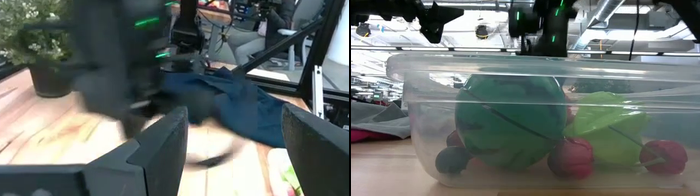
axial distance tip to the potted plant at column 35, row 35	27.7 cm.
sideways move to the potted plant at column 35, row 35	Left by 28.0 cm.
